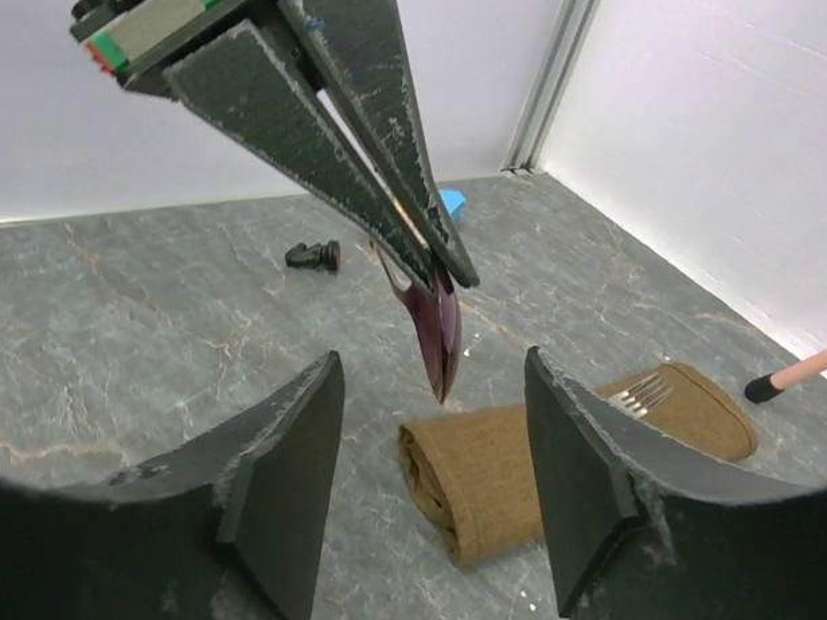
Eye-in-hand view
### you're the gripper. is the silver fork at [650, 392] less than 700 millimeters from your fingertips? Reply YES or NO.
YES

